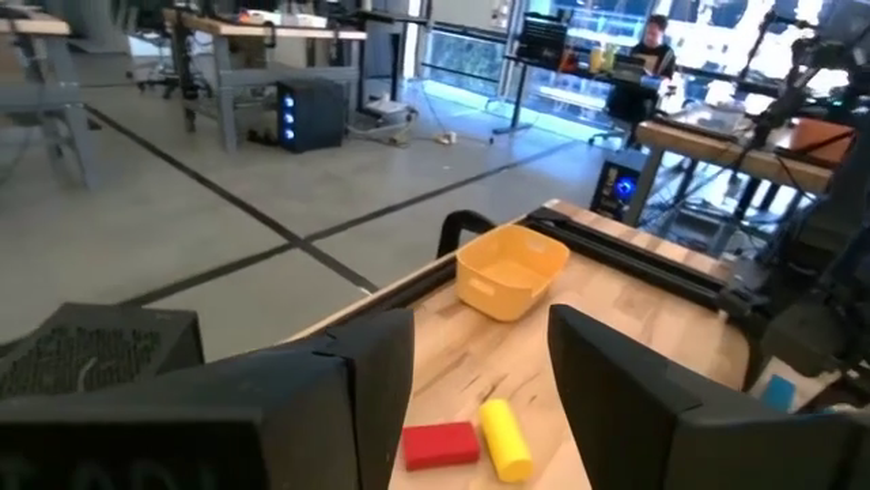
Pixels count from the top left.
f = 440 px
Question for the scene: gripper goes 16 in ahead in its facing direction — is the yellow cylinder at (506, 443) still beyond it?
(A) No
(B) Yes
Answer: (A) No
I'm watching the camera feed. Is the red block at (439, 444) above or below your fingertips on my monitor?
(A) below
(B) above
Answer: (A) below
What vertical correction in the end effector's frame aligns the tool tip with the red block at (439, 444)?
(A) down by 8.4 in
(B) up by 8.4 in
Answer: (A) down by 8.4 in
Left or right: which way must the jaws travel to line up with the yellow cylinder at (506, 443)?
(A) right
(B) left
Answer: (A) right
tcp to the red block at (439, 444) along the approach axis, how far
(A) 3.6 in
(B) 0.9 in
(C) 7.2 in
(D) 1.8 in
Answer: (C) 7.2 in
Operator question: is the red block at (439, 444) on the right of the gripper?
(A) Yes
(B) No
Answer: (B) No
